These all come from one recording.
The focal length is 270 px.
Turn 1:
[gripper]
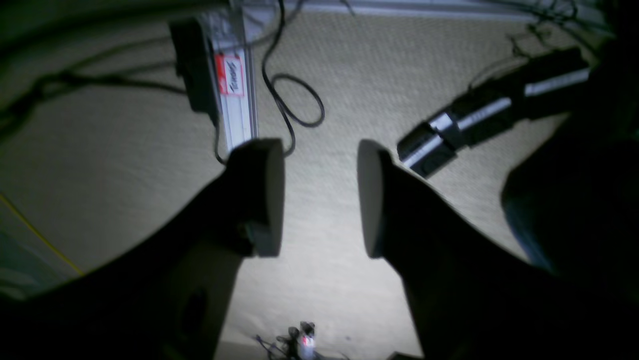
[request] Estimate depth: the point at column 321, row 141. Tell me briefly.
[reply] Approximately 674 millimetres.
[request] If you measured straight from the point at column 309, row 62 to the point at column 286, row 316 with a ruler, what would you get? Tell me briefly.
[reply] roughly 1073 millimetres
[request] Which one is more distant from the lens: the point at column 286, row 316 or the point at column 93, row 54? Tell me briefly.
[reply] The point at column 286, row 316, I'd say.
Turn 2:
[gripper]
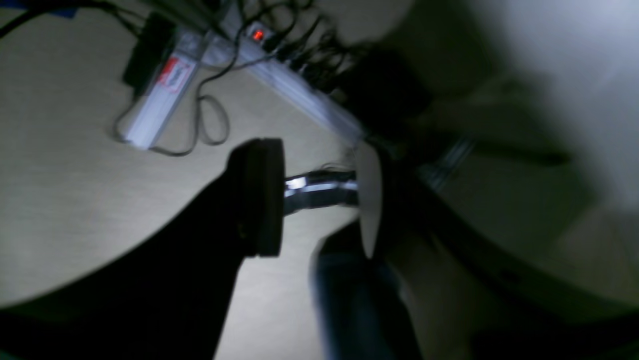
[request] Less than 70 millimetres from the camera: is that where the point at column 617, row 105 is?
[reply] No
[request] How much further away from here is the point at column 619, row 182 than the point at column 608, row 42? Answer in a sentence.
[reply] It's 40 millimetres farther away.
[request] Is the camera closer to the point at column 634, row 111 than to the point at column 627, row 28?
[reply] No
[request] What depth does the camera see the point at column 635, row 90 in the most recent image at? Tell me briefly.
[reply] Estimated at 147 millimetres.
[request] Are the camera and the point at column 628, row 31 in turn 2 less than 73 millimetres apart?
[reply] No
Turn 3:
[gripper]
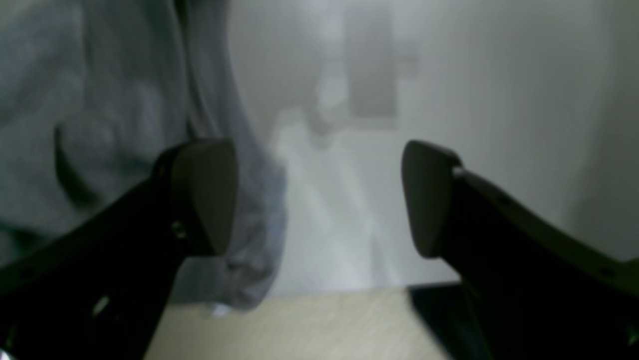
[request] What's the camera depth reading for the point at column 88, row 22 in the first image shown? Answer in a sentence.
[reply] The depth is 197 millimetres.
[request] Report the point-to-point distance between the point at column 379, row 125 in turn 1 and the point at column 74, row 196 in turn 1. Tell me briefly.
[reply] Best guess: 989 millimetres.
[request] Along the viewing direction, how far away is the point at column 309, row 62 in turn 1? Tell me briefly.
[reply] 566 millimetres.
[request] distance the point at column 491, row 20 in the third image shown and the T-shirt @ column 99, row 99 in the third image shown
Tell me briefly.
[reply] About 273 millimetres.
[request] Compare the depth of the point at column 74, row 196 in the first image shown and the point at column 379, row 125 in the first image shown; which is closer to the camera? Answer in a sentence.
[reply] The point at column 379, row 125 in the first image shown is nearer.
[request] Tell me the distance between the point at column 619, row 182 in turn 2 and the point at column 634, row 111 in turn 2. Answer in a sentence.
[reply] It's about 50 millimetres.
